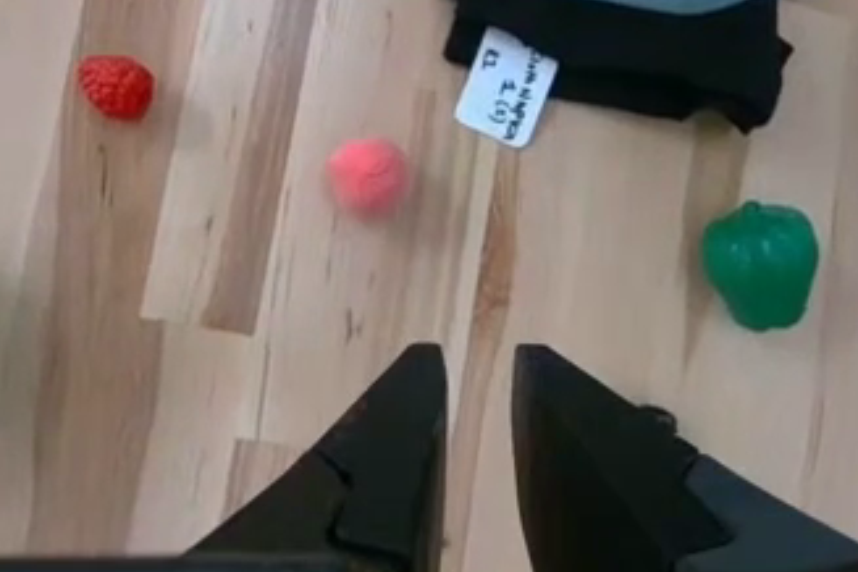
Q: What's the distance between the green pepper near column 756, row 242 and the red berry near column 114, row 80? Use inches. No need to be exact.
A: About 10 in
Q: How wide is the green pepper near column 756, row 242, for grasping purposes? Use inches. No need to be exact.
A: About 2 in
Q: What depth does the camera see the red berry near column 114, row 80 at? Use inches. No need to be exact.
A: About 12 in
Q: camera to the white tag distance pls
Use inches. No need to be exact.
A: About 15 in
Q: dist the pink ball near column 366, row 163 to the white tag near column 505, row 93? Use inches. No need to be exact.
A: About 3 in
